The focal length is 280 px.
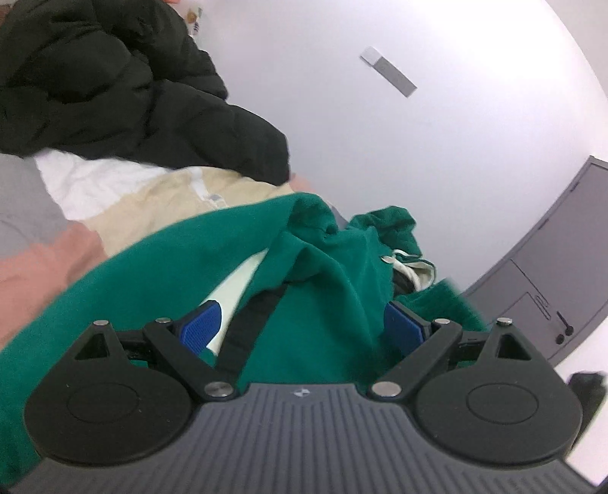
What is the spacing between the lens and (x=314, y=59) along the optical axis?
4.312 ft

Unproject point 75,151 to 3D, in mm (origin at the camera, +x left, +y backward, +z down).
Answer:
(297, -257, -117)

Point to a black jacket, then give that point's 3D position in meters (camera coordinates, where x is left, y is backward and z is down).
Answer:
(114, 87), at (0.259, -0.271, -0.209)

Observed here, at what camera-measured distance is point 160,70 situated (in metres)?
0.447

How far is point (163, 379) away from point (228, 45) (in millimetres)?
1783

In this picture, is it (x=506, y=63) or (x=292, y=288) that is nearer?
(x=292, y=288)

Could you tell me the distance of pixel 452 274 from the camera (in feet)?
5.745

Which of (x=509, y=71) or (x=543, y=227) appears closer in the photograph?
(x=509, y=71)

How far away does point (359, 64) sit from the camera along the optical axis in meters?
1.295

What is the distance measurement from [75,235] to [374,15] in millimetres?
1666

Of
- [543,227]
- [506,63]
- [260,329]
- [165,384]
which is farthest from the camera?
[543,227]

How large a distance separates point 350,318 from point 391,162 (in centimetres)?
134.2

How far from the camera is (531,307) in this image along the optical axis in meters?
1.221

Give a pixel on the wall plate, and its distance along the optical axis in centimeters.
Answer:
(387, 72), 129.3 centimeters

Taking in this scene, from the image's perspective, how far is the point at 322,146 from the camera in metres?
1.531

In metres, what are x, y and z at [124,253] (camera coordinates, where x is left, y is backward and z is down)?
(0.135, -0.177, 0.007)

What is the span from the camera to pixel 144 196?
29.2cm

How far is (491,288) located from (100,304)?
1.989 meters

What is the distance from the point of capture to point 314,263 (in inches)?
13.89

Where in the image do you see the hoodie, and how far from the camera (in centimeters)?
(159, 266), 19.2 centimeters
